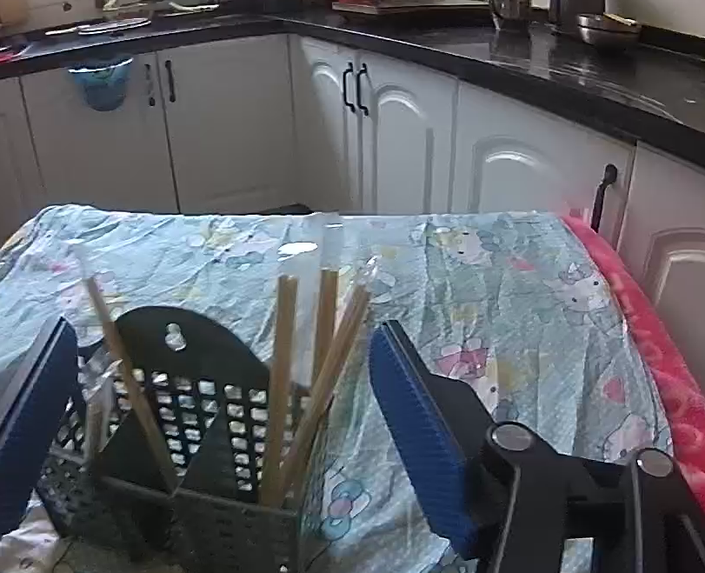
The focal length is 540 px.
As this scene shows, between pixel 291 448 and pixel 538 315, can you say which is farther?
pixel 538 315

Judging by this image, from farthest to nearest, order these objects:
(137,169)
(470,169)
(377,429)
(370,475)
(137,169) → (470,169) → (377,429) → (370,475)

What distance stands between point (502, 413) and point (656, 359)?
17.5cm

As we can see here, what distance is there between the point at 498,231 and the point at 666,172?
0.23 meters

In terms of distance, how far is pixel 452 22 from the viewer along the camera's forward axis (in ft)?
3.85

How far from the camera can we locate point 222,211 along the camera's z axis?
1.72 metres

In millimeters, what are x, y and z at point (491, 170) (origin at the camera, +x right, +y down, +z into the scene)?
(243, -187, 881)

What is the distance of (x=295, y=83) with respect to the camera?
1.58 metres

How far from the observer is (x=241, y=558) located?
0.27m

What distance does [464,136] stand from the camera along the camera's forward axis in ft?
3.02

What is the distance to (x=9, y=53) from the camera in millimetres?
1217

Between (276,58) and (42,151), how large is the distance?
2.547 ft

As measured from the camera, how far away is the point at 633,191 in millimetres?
617

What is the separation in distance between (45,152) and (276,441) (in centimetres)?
143.8

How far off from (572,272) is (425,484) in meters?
0.54

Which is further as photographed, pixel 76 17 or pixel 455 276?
pixel 76 17

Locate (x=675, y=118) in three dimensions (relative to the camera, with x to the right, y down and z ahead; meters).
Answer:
(0.383, -0.164, 0.510)

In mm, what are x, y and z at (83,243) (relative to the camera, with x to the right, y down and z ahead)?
(-351, -49, 637)

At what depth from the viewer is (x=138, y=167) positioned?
1498 mm

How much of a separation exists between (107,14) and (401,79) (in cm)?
119.1

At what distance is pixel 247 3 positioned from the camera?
1.72 meters

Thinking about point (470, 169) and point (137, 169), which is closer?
point (470, 169)

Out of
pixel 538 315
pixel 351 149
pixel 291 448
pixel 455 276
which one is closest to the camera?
pixel 291 448
